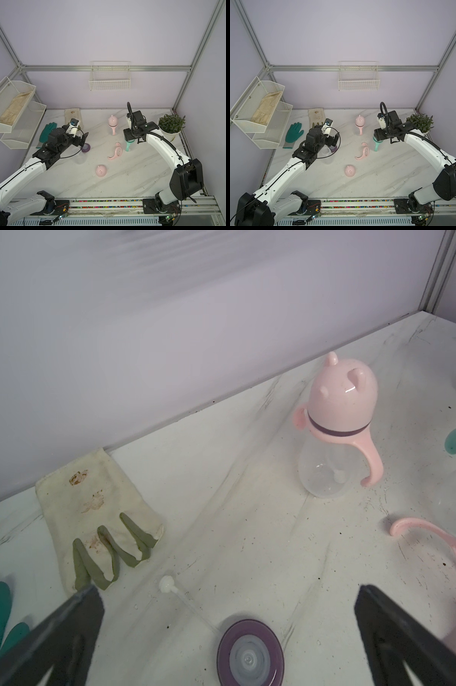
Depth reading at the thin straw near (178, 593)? ~32.2 cm.
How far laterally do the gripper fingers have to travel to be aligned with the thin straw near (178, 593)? 6.8 cm to the left.
